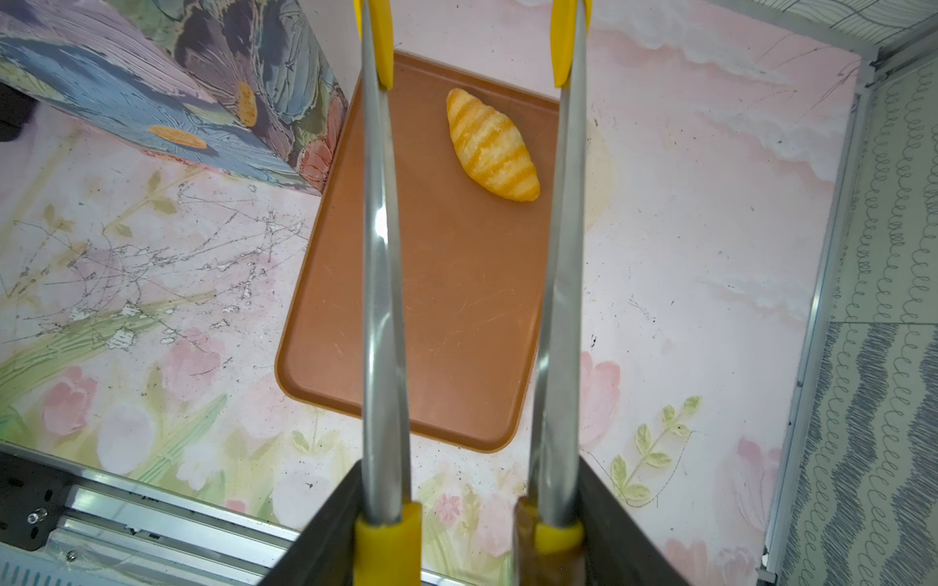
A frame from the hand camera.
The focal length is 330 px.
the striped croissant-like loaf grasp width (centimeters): 6.8
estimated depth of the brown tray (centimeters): 37.7
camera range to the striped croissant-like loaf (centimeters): 34.0
